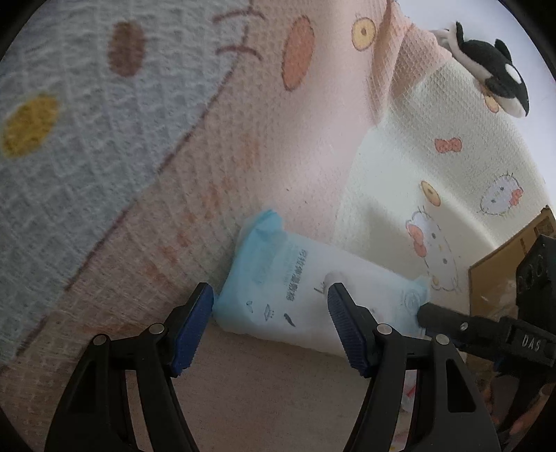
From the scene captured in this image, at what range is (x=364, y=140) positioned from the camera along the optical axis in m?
0.31

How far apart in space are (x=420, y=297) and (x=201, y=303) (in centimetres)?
16.8

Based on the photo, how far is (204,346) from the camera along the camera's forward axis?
13.4 centimetres

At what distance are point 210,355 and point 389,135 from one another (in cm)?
42.0

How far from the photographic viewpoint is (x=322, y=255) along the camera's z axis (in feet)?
0.49

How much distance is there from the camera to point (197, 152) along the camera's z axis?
81 mm

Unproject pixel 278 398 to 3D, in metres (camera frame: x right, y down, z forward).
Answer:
(0.004, 0.128, 0.127)

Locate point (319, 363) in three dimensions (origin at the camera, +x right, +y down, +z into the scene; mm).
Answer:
(37, 108, 148)

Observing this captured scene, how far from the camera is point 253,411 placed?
11.7cm

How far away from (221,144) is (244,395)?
6.49 inches

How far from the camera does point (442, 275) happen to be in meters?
0.23

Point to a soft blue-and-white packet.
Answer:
(295, 289)

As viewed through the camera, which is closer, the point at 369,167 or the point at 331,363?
the point at 331,363

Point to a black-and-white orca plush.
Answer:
(493, 70)

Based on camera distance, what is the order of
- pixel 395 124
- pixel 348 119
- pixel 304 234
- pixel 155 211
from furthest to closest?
pixel 395 124
pixel 348 119
pixel 304 234
pixel 155 211

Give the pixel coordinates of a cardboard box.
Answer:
[514, 264]

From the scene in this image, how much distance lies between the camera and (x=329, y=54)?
15.7cm

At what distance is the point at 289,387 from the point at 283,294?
0.08m

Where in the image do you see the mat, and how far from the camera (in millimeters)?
(400, 167), 321 millimeters

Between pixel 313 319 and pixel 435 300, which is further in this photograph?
pixel 435 300

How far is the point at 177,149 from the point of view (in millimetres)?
69
